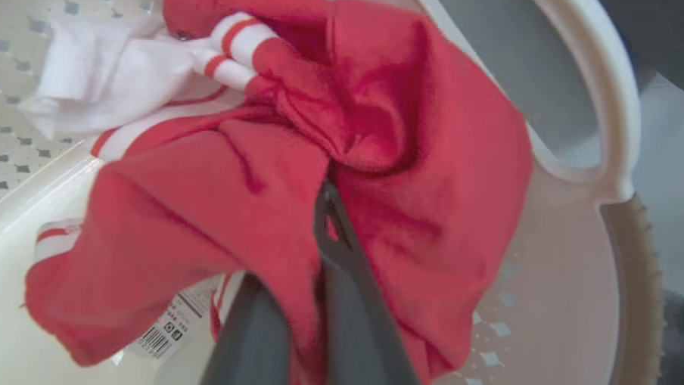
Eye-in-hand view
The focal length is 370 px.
Prompt: How far away does the surface at x=4, y=48 sit from the point where this was shot? Use a full sentence.
Response: The camera depth at the surface at x=4, y=48 is 4.6 inches.

Prompt: closer to camera: the surface at x=18, y=130 or the surface at x=626, y=349? Use a full sentence.
Response: Of the two, the surface at x=18, y=130 and the surface at x=626, y=349, the one nearest the camera is the surface at x=626, y=349.

Prompt: What's the distance from my viewpoint to the surface at x=624, y=81? Use a full sentence.
Response: Seen from the camera, the surface at x=624, y=81 lies at a depth of 3.8 inches.

